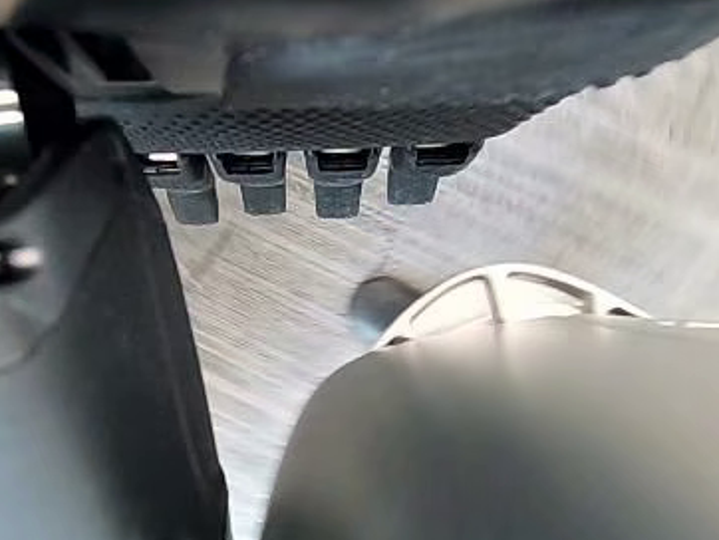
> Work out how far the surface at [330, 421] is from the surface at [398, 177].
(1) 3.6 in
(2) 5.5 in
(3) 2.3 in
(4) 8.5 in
(3) 2.3 in
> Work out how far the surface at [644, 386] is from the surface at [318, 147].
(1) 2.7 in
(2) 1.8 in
(1) 2.7 in
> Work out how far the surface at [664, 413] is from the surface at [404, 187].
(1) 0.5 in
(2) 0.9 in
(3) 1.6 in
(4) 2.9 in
(4) 2.9 in
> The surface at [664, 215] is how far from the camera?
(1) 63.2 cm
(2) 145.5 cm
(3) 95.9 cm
(1) 63.2 cm
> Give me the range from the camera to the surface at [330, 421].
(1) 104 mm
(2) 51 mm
(1) 104 mm
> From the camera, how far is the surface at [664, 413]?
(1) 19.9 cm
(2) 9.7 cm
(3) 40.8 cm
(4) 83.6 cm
(2) 9.7 cm
